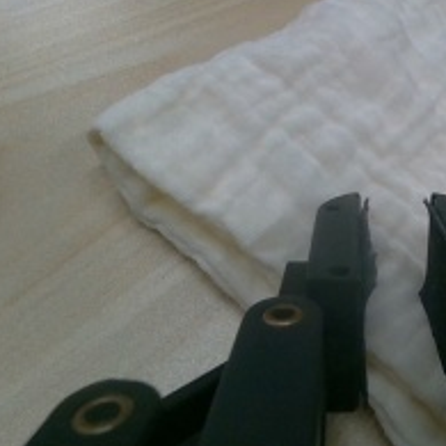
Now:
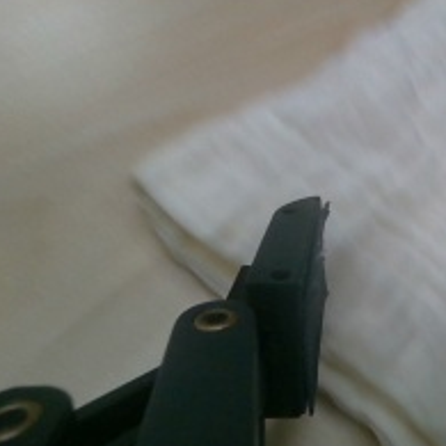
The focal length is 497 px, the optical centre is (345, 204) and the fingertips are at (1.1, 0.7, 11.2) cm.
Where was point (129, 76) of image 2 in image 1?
[97, 19]
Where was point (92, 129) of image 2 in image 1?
[53, 74]
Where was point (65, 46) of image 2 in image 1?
out of view
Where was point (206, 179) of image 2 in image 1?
[177, 132]
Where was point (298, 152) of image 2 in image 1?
[278, 100]
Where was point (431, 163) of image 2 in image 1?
[426, 110]
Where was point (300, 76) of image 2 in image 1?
[282, 20]
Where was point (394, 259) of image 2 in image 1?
[388, 218]
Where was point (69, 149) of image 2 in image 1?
[26, 95]
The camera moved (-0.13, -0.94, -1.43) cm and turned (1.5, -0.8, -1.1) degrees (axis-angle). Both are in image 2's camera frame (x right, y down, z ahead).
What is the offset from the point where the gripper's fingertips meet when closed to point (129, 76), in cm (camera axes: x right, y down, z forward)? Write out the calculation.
Same point in image 1: (97, 19)
Lens distortion: small
With the camera's turn undone = (97, 19) rotated by (-1.5, 0.8, 1.1) degrees = (111, 30)
Shift in y = 30 − 76 = -46 px
Pixels from centre = 30 − 204 = -174 px
Depth = (focal length × move down − pixels from centre × move ahead) / shift = (497 × (-0.94) − (-174) × (-1.43)) / (-46) = (-467.18 − 248.82) / (-46) = -716 / (-46) = 15.6 cm
Right of the camera = (x − centre x) × depth / focal length = (129 − 345) × 15.6 / 497 = -6.8 cm
Down from the camera = (y − centre y) × depth / focal length = (76 − 204) × 15.6 / 497 = -4.0 cm
From the fingertips = (right, down, depth) − fingertips = (-6.8, -4.0, 15.6) − (1.1, 0.7, 11.2) = (-7.9, -4.7, 4.4) cm
Would the fingertips close on that exact spot? no
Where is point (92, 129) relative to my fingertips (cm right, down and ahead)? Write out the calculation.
Same point in image 1: (53, 74)
Lens distortion: small
With the camera's turn undone = (53, 74) rotated by (-1.5, 0.8, 1.1) degrees = (67, 83)
Shift in y = 83 − 129 = -46 px
Pixels from centre = 83 − 204 = -121 px
Depth = (focal length × move down − pixels from centre × move ahead) / shift = (497 × (-0.94) − (-121) × (-1.43)) / (-46) = (-467.18 − 173.03) / (-46) = -640.21 / (-46) = 13.9 cm
Right of the camera = (x − centre x) × depth / focal length = (92 − 345) × 13.9 / 497 = -7.1 cm
Down from the camera = (y − centre y) × depth / focal length = (129 − 204) × 13.9 / 497 = -2.1 cm
From the fingertips = (right, down, depth) − fingertips = (-7.1, -2.1, 13.9) − (1.1, 0.7, 11.2) = (-8.2, -2.8, 2.7) cm
Would the fingertips close on that exact spot? no
